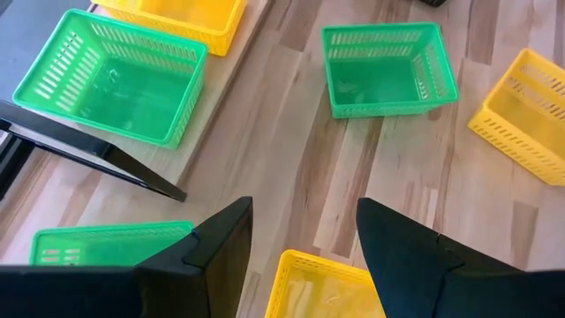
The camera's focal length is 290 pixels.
**what correction lines the end effector up with the green basket at [115, 78]? horizontal and vertical
Measure in m.**
left: 0.208 / up: 0.034

**So how far away from us is the green basket at [115, 78] in this picture in m?**
0.330

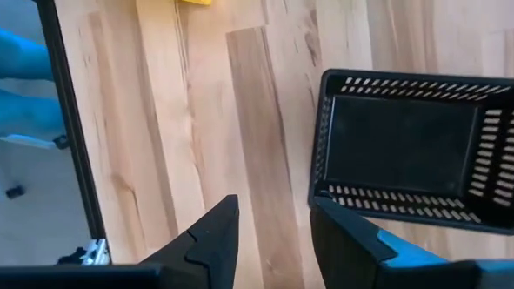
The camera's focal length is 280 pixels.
**So how far away from us is the black basket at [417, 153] in this picture in m?**
0.259

